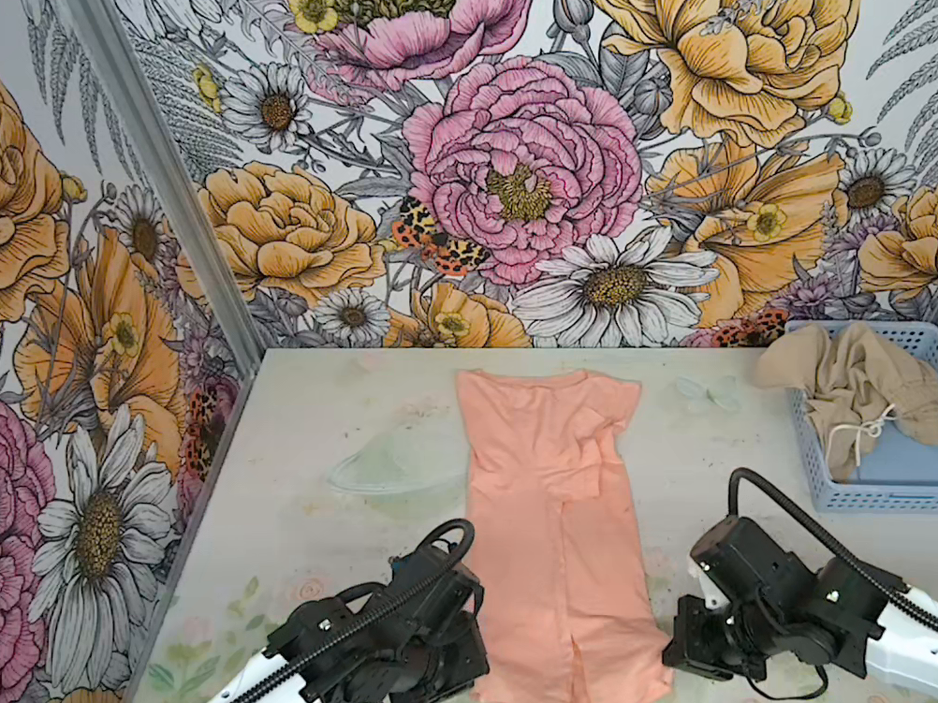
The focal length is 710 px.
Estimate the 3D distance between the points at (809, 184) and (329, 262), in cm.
74.4
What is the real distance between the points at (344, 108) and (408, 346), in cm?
42.5
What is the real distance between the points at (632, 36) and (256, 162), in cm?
54.5
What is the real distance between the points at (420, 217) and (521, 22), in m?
0.318
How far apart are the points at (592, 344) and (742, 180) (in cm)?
38.6
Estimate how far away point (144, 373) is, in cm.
96.2
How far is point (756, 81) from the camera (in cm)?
92.2
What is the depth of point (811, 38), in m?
0.882
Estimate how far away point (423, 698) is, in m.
0.659
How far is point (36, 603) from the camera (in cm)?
76.3
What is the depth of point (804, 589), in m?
0.614
